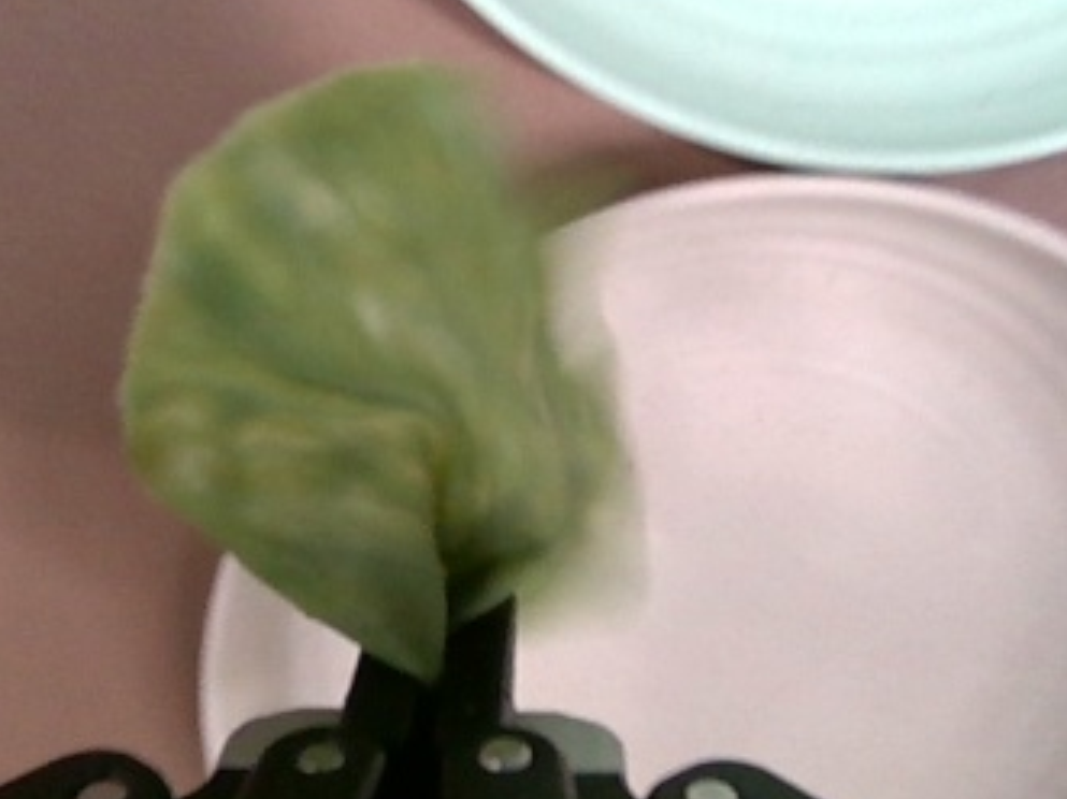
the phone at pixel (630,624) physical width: No phone visible.
